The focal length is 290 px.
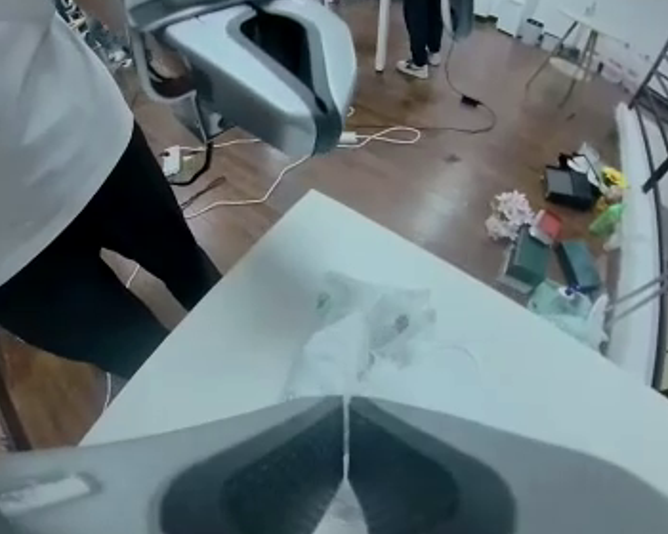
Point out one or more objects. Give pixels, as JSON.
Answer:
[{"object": "wet wipe", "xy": [344, 351]}]

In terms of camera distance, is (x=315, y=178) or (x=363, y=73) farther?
(x=363, y=73)

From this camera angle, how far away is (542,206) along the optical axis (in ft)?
4.433

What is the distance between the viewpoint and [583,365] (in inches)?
9.61

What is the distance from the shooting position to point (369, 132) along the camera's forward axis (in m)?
1.626

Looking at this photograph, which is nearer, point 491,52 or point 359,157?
point 359,157

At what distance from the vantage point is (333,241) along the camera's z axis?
12.70 inches

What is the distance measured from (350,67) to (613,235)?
1898 millimetres

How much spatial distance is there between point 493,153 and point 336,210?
1.668 metres

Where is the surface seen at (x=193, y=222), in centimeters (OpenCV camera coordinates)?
(-69.2, -21.5, 133.9)

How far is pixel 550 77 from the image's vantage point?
2140 millimetres

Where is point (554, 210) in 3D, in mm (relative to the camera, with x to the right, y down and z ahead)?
(1232, -304, 1345)

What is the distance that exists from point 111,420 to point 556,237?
1.757 metres

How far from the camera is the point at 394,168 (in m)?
1.479

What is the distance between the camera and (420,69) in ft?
6.381

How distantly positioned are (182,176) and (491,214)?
1.637m

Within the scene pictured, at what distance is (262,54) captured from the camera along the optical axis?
0.113m

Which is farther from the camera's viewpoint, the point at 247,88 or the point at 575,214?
the point at 575,214
